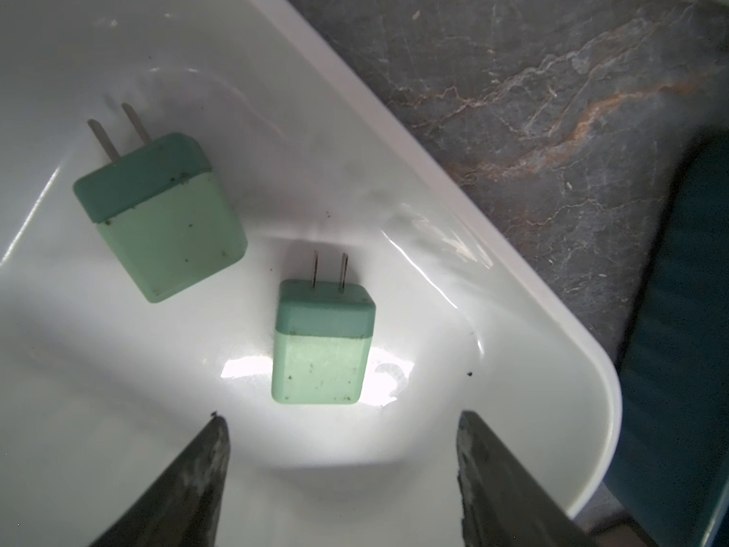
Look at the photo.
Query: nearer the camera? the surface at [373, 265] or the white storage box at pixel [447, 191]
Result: The white storage box at pixel [447, 191]
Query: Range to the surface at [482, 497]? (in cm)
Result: 8.6 cm
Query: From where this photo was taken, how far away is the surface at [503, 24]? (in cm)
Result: 14.9 cm
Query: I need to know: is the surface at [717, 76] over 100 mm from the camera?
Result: Yes
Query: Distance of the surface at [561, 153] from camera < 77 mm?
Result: No
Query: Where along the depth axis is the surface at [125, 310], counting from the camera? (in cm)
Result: 13.3 cm
